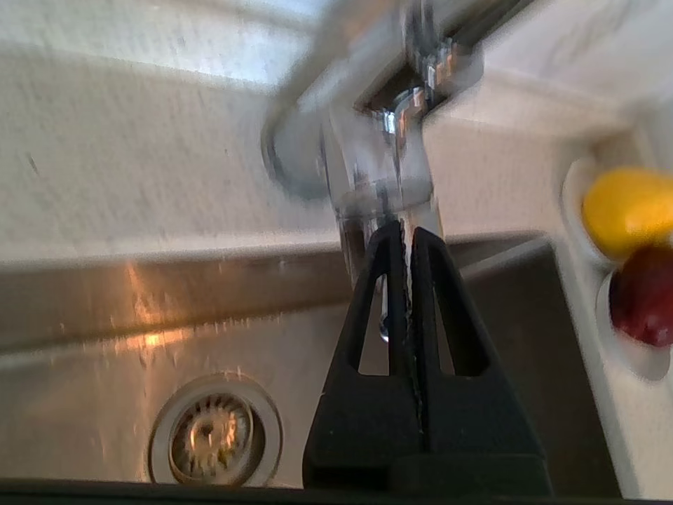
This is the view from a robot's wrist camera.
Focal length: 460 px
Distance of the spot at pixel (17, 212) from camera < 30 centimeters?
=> yes
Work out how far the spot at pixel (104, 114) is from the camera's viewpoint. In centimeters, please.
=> 20.2 centimeters
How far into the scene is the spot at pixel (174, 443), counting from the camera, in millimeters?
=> 388 millimeters
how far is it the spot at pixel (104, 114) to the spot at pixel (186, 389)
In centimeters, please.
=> 27.3 centimeters
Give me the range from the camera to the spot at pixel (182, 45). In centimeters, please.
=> 22.0 centimeters
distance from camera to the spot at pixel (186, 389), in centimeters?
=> 40.5 centimeters
